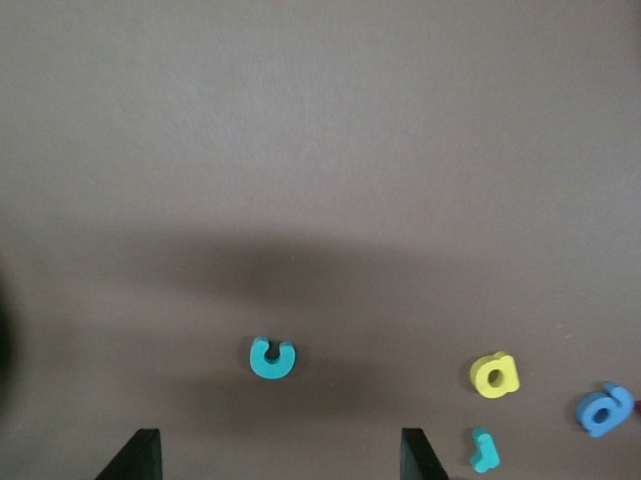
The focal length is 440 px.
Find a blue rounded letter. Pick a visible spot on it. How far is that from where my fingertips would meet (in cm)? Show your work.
Where the fingertips would meet: pixel (281, 440), depth ≈ 16.4 cm
Blue rounded letter: pixel (605, 408), depth ≈ 26.7 cm
Ahead = object depth − fingertip depth = 26.7 − 16.4 = 10.3 cm
Right of the fingertips ≈ 19.3 cm
Down from the fingertips ≈ 2.0 cm
Straight-line distance = √(ahead² + right² + down²) = √(10.3² + 19.3² + 2.0²) = 22.0 cm
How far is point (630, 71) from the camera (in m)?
0.23
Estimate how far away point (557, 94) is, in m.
0.23
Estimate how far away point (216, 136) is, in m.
0.22
